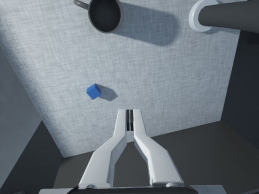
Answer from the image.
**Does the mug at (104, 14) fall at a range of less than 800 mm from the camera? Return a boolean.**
true

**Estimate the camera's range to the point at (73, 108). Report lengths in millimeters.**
507 mm

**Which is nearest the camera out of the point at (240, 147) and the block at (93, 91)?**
the block at (93, 91)

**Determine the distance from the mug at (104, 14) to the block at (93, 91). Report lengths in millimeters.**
224 mm

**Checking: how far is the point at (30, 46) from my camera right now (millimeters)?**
394 mm

